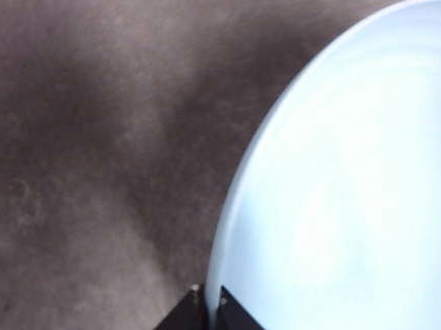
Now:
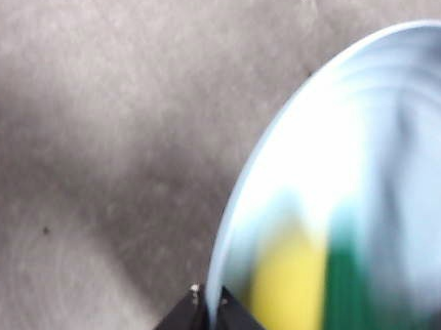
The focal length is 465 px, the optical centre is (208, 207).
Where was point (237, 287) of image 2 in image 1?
moved
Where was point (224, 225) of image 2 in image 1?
moved
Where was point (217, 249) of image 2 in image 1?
moved
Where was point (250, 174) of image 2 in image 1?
moved
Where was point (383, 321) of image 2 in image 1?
out of view
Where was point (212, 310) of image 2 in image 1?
on the gripper
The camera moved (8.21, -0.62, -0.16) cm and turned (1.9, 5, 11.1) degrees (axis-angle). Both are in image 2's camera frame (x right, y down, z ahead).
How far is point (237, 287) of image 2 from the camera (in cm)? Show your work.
Match in image 1: it moved, so can't triangulate
Estimated depth ≈ 14.3 cm
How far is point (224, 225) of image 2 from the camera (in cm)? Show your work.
Match in image 1: it moved, so can't triangulate
Estimated depth ≈ 12.0 cm
